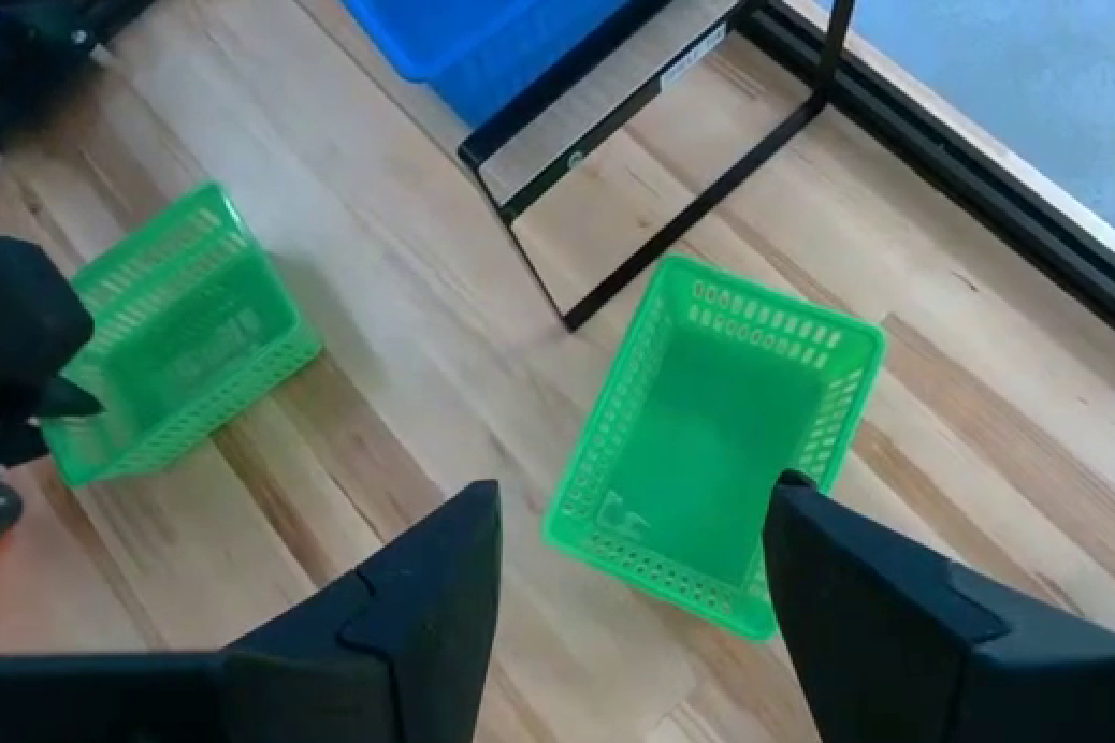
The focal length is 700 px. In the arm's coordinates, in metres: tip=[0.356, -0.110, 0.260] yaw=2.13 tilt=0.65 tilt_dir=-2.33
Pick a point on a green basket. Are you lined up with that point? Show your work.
Green basket: pixel (203, 331)
Spot straight below the gripper: (687, 558)
Gap right in the image ≈ -0.298 m
Gap up in the image ≈ 0.139 m
Image right, in the arm's axes = (cos(yaw), sin(yaw)) = (cos(2.13), sin(2.13)) = (-0.531, 0.848)
Image up, in the arm's axes = (-sin(yaw), cos(yaw)) = (-0.848, -0.531)
Move = gap right × image right + gap up × image up = -0.298 × (-0.531, 0.848) + 0.139 × (-0.848, -0.531) = (0.040, -0.327) m
Target = tip + move = (0.356, -0.110) + (0.040, -0.327) = (0.396, -0.437) m
Length of the move = √(0.040² + (-0.327)²) = 0.329 m
Lined up (within 0.02 m)? 0.329 ≥ 0.02, so no
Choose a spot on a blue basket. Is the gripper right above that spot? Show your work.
Blue basket: pixel (475, 46)
Spot straight below the gripper: (687, 558)
Gap right in the image ≈ -0.052 m
Gap up in the image ≈ 0.146 m
Image right, in the arm's axes = (cos(yaw), sin(yaw)) = (cos(2.13), sin(2.13)) = (-0.531, 0.848)
Image up, in the arm's axes = (-sin(yaw), cos(yaw)) = (-0.848, -0.531)
Move = gap right × image right + gap up × image up = -0.052 × (-0.531, 0.848) + 0.146 × (-0.848, -0.531) = (-0.096, -0.122) m
Target = tip + move = (0.356, -0.110) + (-0.096, -0.122) = (0.260, -0.232) m
Length of the move = √((-0.096)² + (-0.122)²) = 0.155 m
Lined up (within 0.02 m)? 0.155 ≥ 0.02, so no
